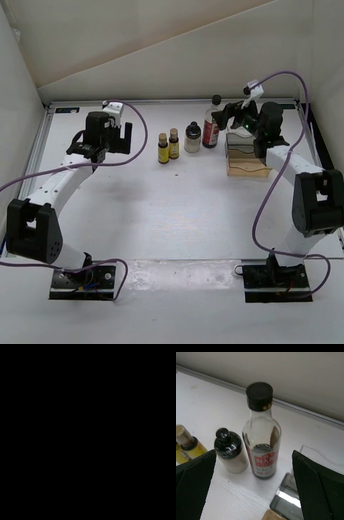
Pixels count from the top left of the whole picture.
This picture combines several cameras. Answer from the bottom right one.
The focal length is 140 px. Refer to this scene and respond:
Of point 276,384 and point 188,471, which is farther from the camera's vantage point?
point 276,384

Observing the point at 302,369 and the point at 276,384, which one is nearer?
the point at 302,369

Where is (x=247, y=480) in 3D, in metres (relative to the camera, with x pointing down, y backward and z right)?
(0.114, -0.345, -0.032)

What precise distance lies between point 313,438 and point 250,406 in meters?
0.30

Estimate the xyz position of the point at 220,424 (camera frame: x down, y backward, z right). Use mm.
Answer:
(-36, -449, -130)

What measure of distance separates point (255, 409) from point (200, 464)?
0.280 ft

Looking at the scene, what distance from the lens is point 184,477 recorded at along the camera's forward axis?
8.7cm

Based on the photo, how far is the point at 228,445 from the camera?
270mm

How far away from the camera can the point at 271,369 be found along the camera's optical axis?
1.478ft

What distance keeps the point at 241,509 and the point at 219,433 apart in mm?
185

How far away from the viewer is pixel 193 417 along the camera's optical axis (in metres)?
0.47

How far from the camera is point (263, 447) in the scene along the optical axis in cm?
21.4

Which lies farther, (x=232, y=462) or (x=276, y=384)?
(x=276, y=384)

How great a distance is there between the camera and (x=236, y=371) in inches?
21.11

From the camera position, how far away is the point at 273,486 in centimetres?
33.6

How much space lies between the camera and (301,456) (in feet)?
0.40

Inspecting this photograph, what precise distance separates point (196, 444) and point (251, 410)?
18.2 cm
